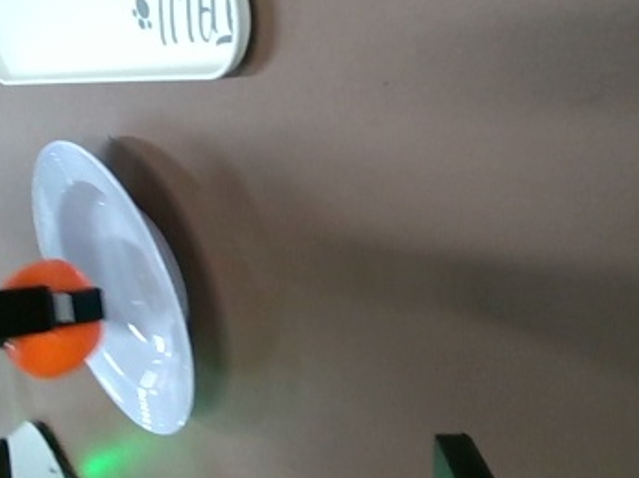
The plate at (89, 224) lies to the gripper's left.
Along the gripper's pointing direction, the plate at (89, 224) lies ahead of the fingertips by 0.38 m.
